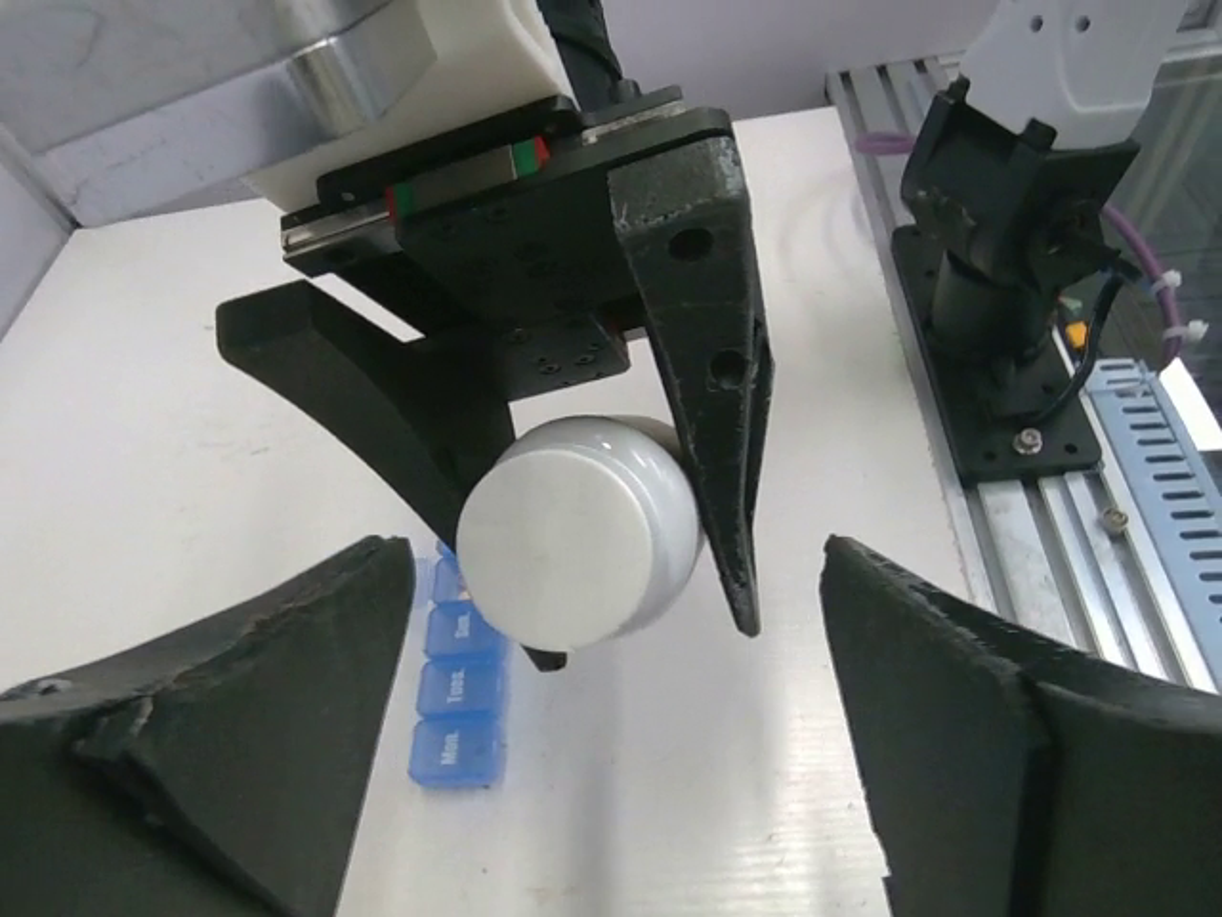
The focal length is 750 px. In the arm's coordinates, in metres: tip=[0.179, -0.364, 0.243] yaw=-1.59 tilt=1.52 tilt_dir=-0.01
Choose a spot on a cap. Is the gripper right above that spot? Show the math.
Cap: pixel (573, 545)
Going straight down, the gripper lands at: (612, 556)
Gap right in the picture ≈ -0.005 m
Gap up in the picture ≈ -0.002 m
Picture right, in the arm's axes = (cos(yaw), sin(yaw)) = (cos(-1.59), sin(-1.59)) = (-0.019, -1.000)
Picture up, in the arm's axes = (-sin(yaw), cos(yaw)) = (1.000, -0.019)
Move = gap right × picture right + gap up × picture up = -0.005 × (-0.019, -1.000) + (-0.002) × (1.000, -0.019) = (-0.002, 0.005) m
Target = tip + move = (0.179, -0.364) + (-0.002, 0.005) = (0.177, -0.359) m
Distance to move = √((-0.002)² + 0.005²) = 0.005 m
Lined up (within 0.02 m)? 0.005 < 0.02, so yes
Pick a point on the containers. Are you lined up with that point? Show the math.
Containers: pixel (459, 688)
Going straight down, the gripper lands at: (612, 556)
Gap right in the picture ≈ -0.114 m
Gap up in the picture ≈ 0.050 m, ignoring height (the point only appears below the landing spot because of the viewpoint)
Picture right, in the arm's axes = (cos(yaw), sin(yaw)) = (cos(-1.59), sin(-1.59)) = (-0.019, -1.000)
Picture up, in the arm's axes = (-sin(yaw), cos(yaw)) = (1.000, -0.019)
Move = gap right × picture right + gap up × picture up = -0.114 × (-0.019, -1.000) + 0.050 × (1.000, -0.019) = (0.052, 0.113) m
Target = tip + move = (0.179, -0.364) + (0.052, 0.113) = (0.231, -0.251) m
Distance to move = √(0.052² + 0.113²) = 0.124 m
Lined up (within 0.02 m)? 0.124 ≥ 0.02, so no
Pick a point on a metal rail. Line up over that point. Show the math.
Metal rail: pixel (1070, 478)
Going straight down, the gripper lands at: (612, 556)
Gap right in the picture ≈ 0.192 m
Gap up in the picture ≈ 0.150 m
Picture right, in the arm's axes = (cos(yaw), sin(yaw)) = (cos(-1.59), sin(-1.59)) = (-0.019, -1.000)
Picture up, in the arm's axes = (-sin(yaw), cos(yaw)) = (1.000, -0.019)
Move = gap right × picture right + gap up × picture up = 0.192 × (-0.019, -1.000) + 0.150 × (1.000, -0.019) = (0.146, -0.195) m
Target = tip + move = (0.179, -0.364) + (0.146, -0.195) = (0.325, -0.559) m
Distance to move = √(0.146² + (-0.195)²) = 0.244 m
Lined up before moving (within 0.02 m)? 0.244 ≥ 0.02, so no
